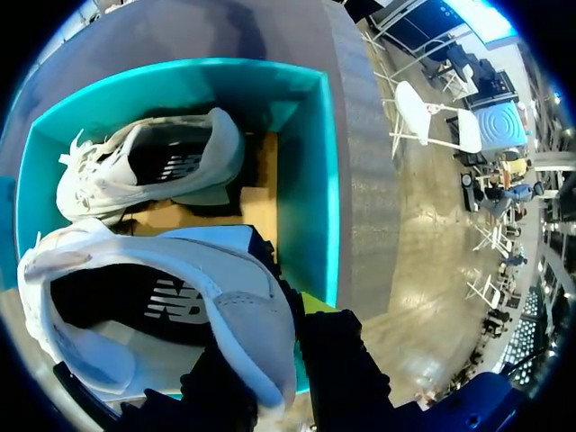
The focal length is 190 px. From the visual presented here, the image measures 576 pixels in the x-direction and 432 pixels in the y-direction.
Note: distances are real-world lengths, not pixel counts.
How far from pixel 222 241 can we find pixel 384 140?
36.0 centimetres

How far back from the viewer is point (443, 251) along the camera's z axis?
164.4cm

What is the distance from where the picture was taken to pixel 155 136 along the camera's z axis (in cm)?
14.4

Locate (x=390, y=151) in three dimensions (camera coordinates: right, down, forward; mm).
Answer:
(211, -140, 328)

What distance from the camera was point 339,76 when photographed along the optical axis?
29.1 centimetres

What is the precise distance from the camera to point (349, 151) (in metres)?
0.295

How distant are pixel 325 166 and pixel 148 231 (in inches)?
9.13

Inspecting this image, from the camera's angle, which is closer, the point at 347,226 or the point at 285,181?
the point at 285,181

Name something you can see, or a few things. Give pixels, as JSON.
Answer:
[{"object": "shoe", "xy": [154, 305]}]

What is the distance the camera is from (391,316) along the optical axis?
140.9cm

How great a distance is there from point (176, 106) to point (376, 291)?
1.402ft

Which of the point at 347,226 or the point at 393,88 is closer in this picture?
the point at 347,226

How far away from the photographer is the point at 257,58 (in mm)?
242

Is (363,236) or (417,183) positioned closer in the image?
(363,236)

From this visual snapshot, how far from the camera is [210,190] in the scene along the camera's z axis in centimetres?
19.7

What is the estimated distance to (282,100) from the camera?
16.7 centimetres

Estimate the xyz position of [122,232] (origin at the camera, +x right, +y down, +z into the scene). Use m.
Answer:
(-0.228, 0.017, 0.193)

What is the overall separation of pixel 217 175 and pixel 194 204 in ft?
0.295
